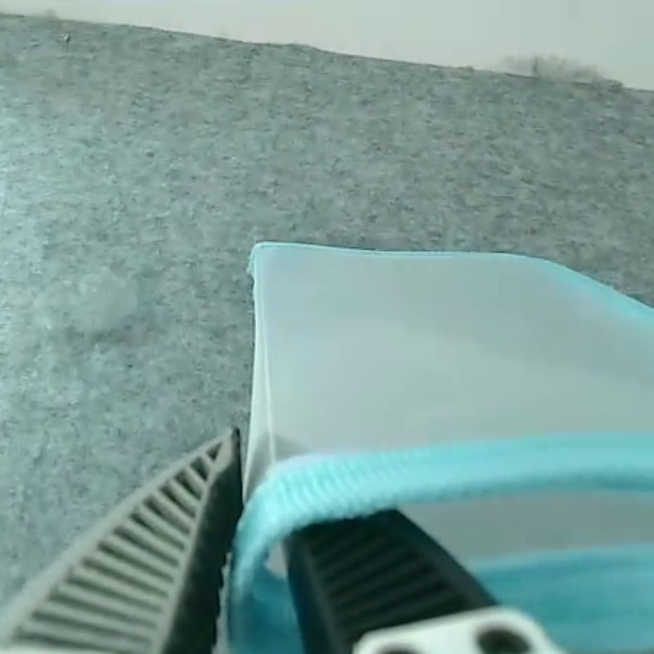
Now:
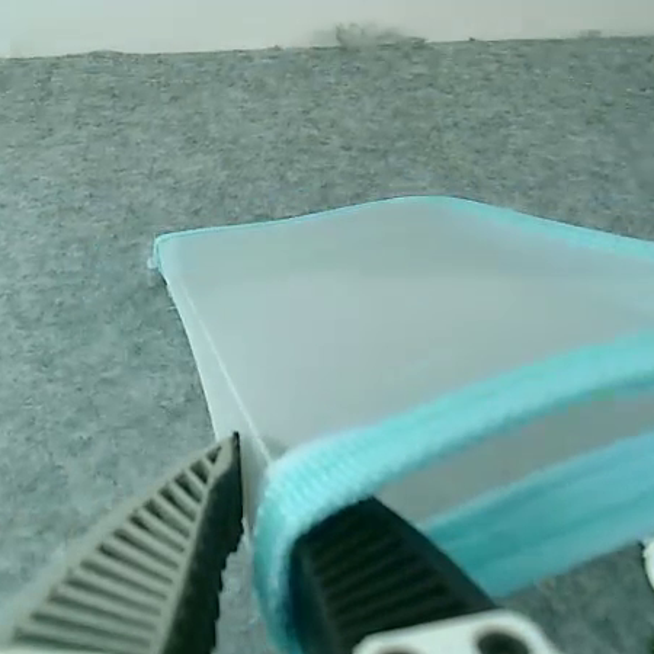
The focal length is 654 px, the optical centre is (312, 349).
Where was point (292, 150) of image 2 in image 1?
[472, 174]
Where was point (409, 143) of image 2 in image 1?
[592, 187]
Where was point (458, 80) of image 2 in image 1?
[650, 132]
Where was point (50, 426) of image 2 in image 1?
[215, 394]
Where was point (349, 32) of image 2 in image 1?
[547, 64]
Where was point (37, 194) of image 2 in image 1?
[226, 172]
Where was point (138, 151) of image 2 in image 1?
[324, 149]
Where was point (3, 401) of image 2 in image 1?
[176, 362]
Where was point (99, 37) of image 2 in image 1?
[300, 30]
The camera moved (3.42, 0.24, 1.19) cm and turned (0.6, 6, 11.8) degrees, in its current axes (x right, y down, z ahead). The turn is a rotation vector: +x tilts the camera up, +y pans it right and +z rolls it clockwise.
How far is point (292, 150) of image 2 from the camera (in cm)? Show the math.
In image 1: (472, 174)
Lens distortion: small
Without the rotation = (472, 174) rotated by (-0.6, -6, -11.8) degrees = (364, 163)
Parallax in x = 364 − 292 = 72 px
Pixels from centre = 364 − 312 = 52 px
Depth = (focal length × move right − pixels from centre × move ahead) ÷ parallax = (654 × 3.42 − 52 × 1.19) ÷ 72 = (2236.68 − 61.88) ÷ 72 = 2174.8 ÷ 72 = 30.2 cm
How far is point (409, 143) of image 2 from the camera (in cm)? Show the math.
In image 1: (592, 187)
Lens distortion: small
Without the rotation = (592, 187) rotated by (-0.6, -6, -11.8) degrees = (478, 155)
Parallax in x = 478 − 409 = 69 px
Pixels from centre = 478 − 312 = 166 px
Depth = (focal length × move right − pixels from centre × move ahead) ÷ parallax = (654 × 3.42 − 166 × 1.19) ÷ 69 = (2236.68 − 197.54) ÷ 69 = 2039.14 ÷ 69 = 29.6 cm
